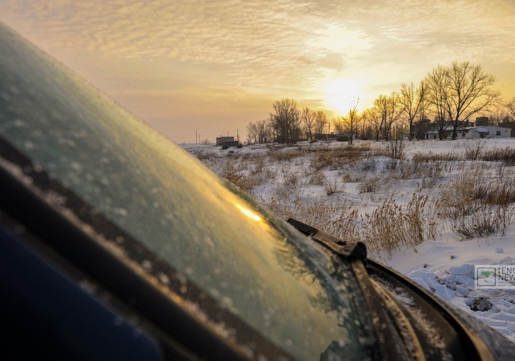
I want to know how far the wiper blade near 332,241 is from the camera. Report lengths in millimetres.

Roughly 1093 millimetres.

